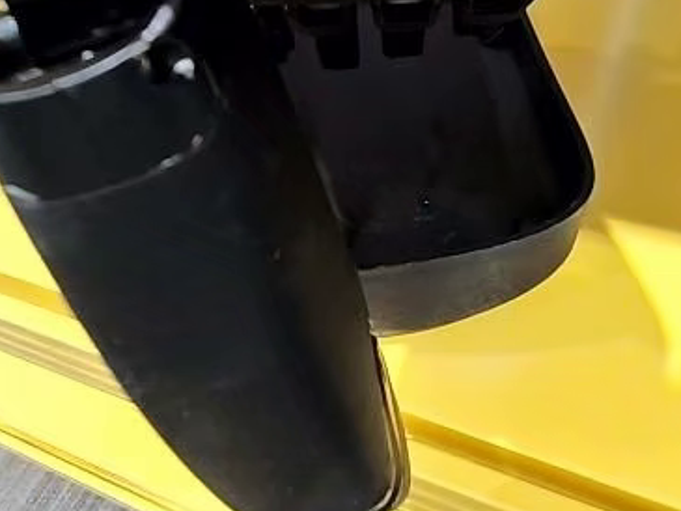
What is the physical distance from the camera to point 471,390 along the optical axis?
203 mm

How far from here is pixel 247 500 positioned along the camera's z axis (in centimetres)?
8.3

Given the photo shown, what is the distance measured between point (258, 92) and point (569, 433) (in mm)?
172

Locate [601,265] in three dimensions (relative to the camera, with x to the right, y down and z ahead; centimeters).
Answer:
(10.8, 0.4, 23.1)

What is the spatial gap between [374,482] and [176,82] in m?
0.062

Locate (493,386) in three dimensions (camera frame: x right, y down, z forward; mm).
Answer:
(54, 46, 203)

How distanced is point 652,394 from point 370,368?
0.509 ft

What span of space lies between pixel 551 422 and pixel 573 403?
0.036 feet

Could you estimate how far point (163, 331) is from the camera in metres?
0.066

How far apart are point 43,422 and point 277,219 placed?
2.386ft

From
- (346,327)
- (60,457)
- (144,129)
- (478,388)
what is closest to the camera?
(144,129)

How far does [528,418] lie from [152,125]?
17.5cm

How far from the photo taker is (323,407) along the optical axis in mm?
75

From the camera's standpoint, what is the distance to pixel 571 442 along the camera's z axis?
18.7 cm

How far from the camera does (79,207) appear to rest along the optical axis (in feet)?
0.188

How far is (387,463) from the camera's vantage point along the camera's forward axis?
0.283 feet

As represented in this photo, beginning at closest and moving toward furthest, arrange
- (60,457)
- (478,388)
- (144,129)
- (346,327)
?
(144,129) → (346,327) → (478,388) → (60,457)

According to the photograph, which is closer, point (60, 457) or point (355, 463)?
point (355, 463)

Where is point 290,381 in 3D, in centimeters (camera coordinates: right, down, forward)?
(-0.6, 1.5, 7.1)

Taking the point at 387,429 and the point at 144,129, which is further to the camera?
the point at 387,429

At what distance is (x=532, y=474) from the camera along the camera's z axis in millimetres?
186

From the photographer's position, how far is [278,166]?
6.2 centimetres
